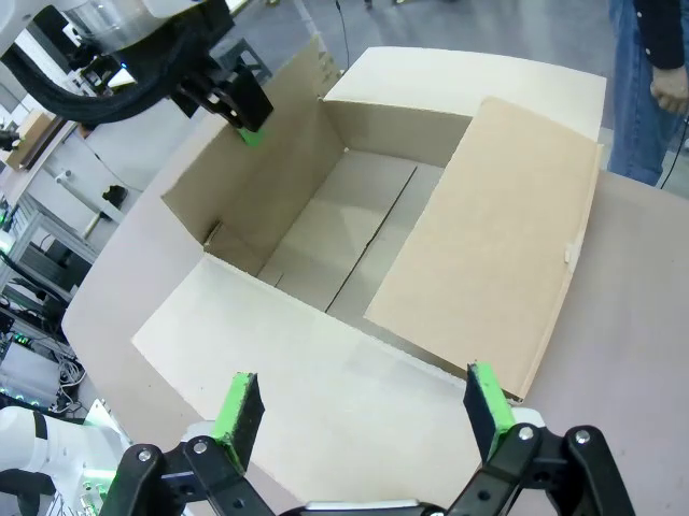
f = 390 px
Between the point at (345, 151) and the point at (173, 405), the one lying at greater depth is the point at (345, 151).
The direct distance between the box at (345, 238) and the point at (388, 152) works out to 14.0 centimetres.
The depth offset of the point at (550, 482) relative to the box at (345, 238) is -39.0 centimetres.
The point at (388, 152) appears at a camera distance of 51.3 centimetres.
